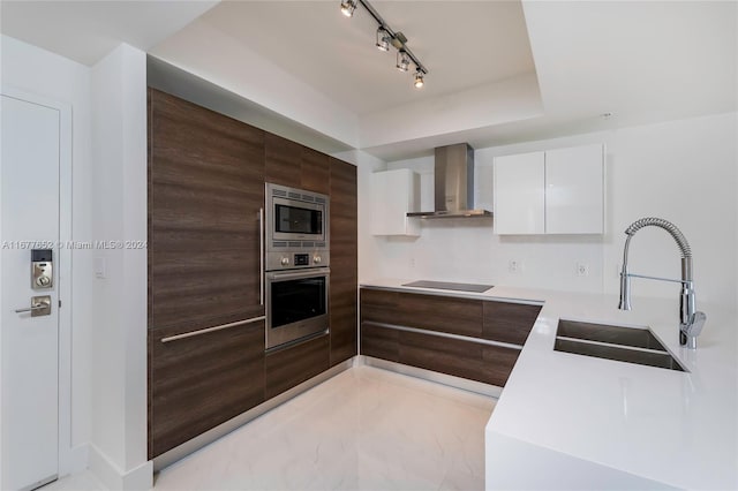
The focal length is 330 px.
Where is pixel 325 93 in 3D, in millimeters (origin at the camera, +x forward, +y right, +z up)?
(2953, -387, 1358)

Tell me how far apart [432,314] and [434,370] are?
51 centimetres

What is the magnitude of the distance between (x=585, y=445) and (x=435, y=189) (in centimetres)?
286

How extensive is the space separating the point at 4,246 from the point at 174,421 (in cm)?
124

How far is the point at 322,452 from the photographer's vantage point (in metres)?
2.04

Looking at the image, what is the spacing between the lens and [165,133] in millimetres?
1843

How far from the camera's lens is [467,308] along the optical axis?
2.81 m

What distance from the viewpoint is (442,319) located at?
293 centimetres

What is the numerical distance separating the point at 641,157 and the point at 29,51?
409 cm

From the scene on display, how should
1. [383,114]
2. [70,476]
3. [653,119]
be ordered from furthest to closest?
[383,114] → [653,119] → [70,476]

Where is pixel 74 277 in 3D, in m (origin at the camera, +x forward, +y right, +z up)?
(1.85, -1.65, -0.18)

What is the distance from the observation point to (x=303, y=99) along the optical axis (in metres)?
2.76

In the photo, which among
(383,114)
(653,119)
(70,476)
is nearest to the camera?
(70,476)

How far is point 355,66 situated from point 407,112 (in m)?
0.80

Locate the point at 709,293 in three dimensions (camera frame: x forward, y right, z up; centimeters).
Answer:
(247, 256, -36)

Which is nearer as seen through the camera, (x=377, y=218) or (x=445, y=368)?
(x=445, y=368)

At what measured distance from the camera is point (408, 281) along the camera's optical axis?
3559 millimetres

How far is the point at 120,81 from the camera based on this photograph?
5.53 feet

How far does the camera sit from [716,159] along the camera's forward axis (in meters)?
2.46

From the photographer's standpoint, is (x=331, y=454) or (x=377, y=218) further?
(x=377, y=218)

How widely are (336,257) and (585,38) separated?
92.1 inches

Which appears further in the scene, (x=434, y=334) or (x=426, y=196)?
(x=426, y=196)

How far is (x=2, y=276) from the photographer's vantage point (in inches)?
64.2
